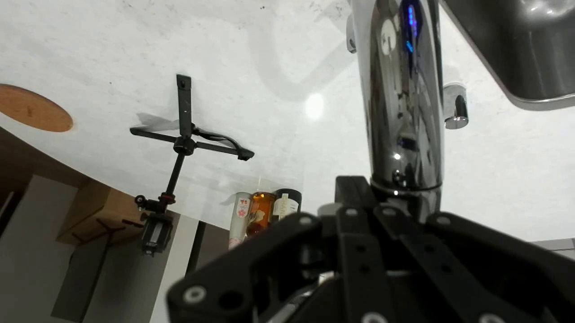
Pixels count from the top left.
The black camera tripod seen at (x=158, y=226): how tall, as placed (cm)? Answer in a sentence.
It's 29.2 centimetres tall.

